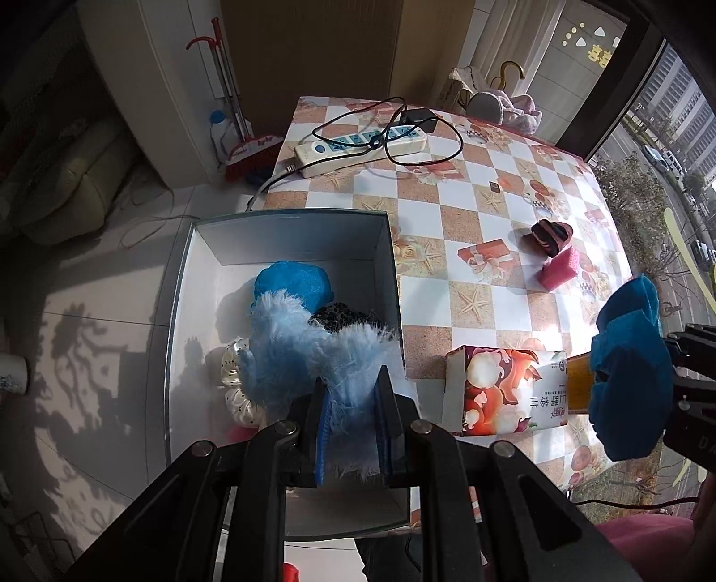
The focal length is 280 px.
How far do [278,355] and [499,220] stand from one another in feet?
1.329

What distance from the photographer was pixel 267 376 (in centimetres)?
14.3

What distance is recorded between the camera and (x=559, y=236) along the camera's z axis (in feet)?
1.087

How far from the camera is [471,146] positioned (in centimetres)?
44.3

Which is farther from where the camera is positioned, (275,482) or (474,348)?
(474,348)

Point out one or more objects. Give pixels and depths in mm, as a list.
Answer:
- table (448, 197): 390 mm
- pink sponge (560, 269): 309 mm
- striped roll (551, 235): 338 mm
- open grey box (287, 237): 292 mm

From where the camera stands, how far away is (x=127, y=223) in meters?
0.986

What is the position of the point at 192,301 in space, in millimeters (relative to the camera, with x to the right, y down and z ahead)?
(-162, -4, 248)

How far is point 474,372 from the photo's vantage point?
9.61 inches

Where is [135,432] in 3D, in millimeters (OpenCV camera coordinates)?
(-822, 483, 721)

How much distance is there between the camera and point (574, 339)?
0.327 m

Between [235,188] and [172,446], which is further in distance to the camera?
[235,188]

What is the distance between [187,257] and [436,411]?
1.036ft

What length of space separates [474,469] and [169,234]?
126.9cm

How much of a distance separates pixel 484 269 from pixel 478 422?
0.711 ft

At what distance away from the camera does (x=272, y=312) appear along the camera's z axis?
15.3 cm

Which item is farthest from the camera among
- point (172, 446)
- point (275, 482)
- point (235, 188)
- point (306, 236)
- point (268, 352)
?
point (235, 188)

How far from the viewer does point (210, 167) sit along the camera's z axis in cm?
102.0
